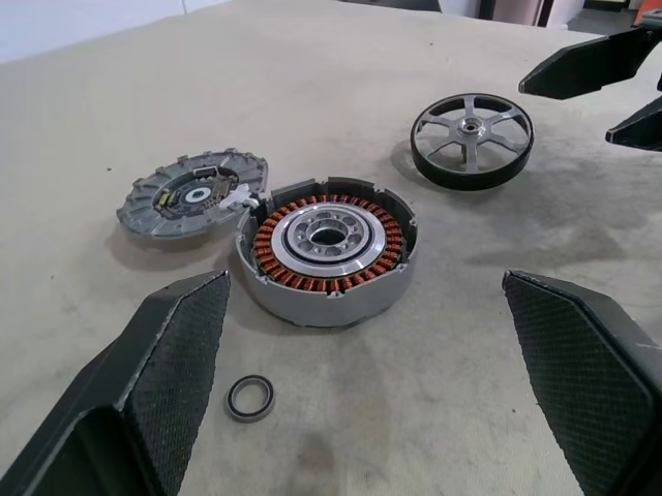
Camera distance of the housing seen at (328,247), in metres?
Close to 0.201 m.
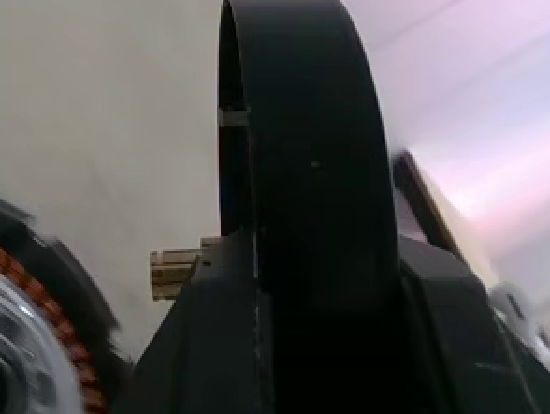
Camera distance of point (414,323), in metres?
Close to 0.073 m.
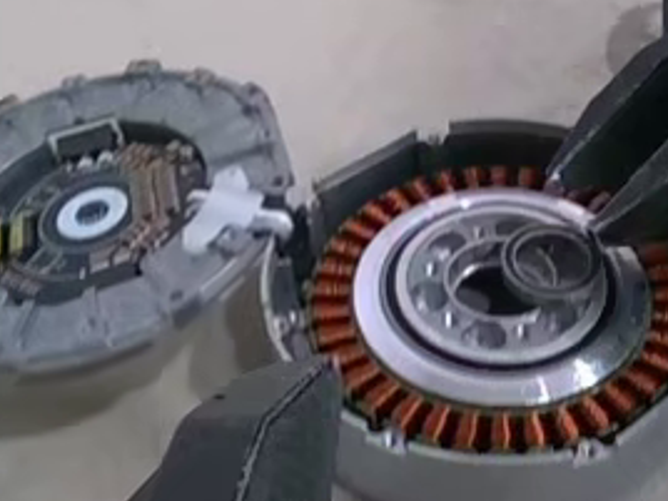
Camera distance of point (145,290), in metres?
Close to 0.200 m.
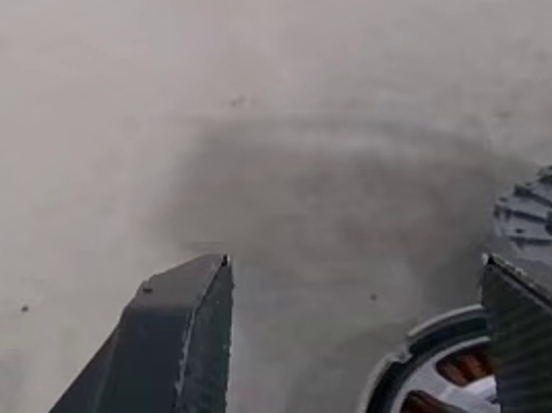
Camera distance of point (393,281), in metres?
Close to 0.253 m.
